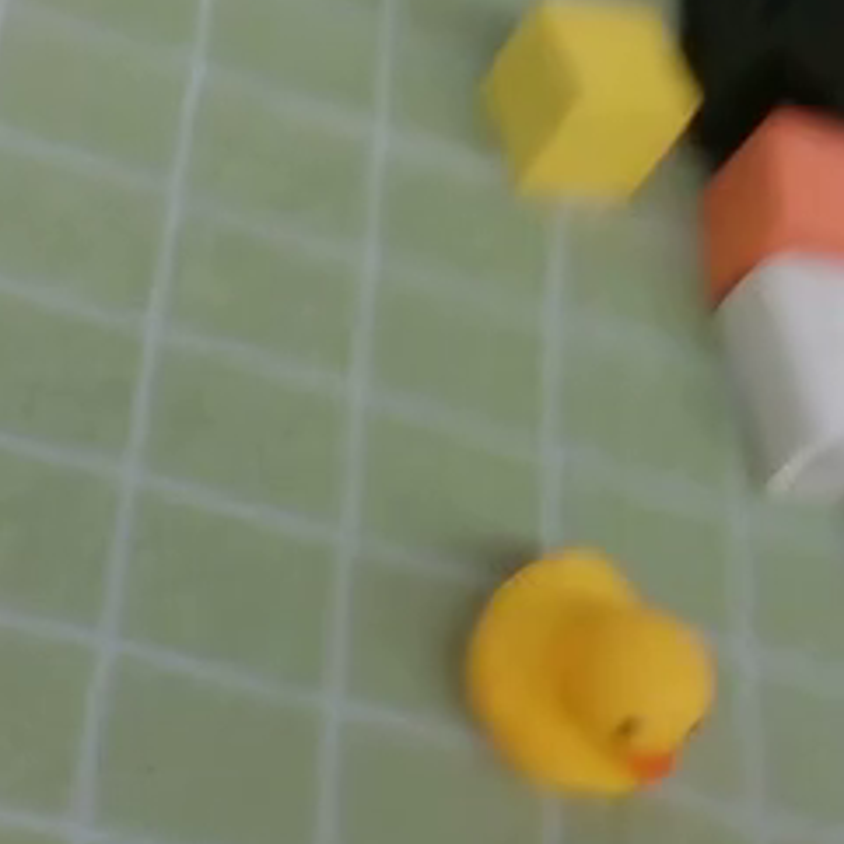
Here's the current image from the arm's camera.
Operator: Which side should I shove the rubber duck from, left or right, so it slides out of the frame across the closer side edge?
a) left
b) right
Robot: a
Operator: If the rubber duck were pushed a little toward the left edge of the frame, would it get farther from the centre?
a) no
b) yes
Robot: a
